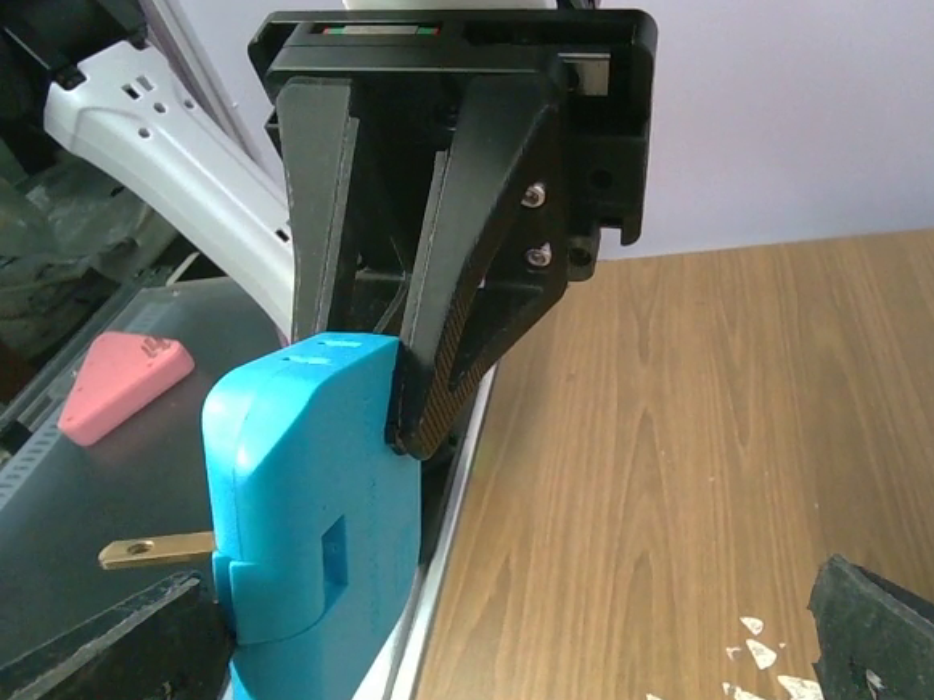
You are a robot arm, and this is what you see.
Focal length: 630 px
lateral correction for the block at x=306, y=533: 3 centimeters to the left
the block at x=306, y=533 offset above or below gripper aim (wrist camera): 1 centimeter up
